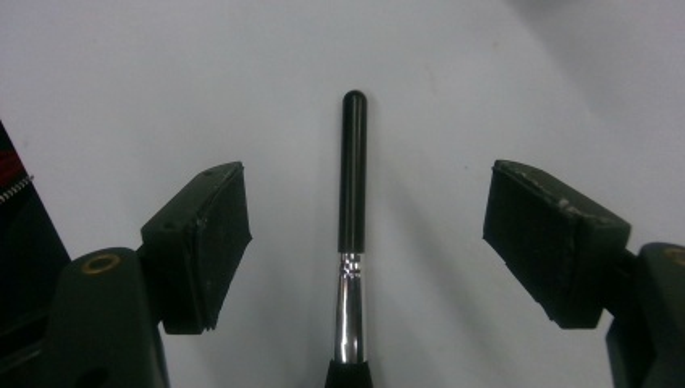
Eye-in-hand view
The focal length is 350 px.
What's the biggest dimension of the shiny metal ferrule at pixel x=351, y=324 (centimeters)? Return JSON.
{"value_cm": 4.6}
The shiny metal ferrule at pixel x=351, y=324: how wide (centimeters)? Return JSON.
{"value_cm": 1.2}
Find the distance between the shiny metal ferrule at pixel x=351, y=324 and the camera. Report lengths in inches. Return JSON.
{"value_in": 5.8}
